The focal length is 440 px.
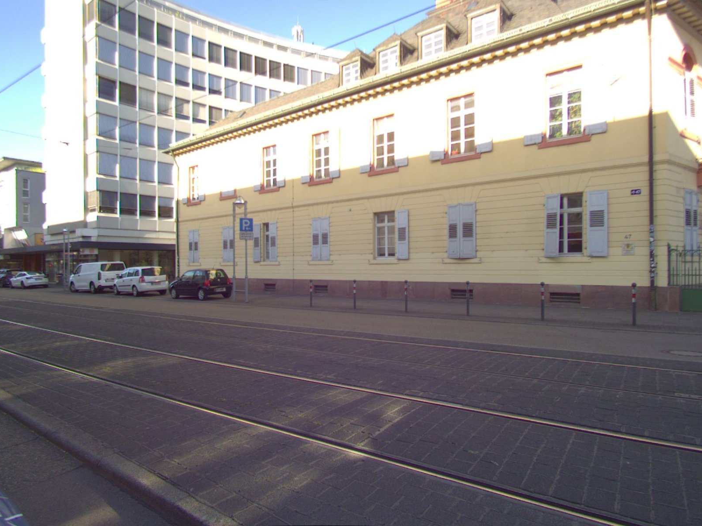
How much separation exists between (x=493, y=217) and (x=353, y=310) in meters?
6.06

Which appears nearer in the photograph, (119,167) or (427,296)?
(427,296)

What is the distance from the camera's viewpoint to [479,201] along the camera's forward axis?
16.4m

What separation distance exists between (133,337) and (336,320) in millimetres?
5607

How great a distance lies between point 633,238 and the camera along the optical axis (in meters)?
13.7

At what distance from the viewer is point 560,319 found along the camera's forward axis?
11969 mm

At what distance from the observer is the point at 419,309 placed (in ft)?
49.2

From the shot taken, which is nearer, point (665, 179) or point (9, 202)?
point (665, 179)

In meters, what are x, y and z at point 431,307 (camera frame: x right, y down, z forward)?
(2.80, 1.50, 15.59)

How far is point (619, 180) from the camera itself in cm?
1392

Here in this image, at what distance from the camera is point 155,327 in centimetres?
1030

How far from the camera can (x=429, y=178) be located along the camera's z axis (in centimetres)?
1756

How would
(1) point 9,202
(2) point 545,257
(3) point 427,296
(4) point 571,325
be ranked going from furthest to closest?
(1) point 9,202, (3) point 427,296, (2) point 545,257, (4) point 571,325

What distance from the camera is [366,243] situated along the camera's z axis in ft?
63.6

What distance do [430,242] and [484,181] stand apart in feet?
9.86

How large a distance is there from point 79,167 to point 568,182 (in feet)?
128

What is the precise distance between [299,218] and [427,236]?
708 cm

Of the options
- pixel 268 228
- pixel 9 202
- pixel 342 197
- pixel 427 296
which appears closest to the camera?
pixel 427 296

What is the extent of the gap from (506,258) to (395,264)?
451 centimetres

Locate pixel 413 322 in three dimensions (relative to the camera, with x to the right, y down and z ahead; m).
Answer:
(1.66, 1.56, 11.84)

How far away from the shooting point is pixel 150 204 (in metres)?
39.8

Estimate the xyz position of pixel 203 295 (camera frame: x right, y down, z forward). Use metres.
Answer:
(-6.77, 1.45, 19.76)

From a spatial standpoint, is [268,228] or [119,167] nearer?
[268,228]
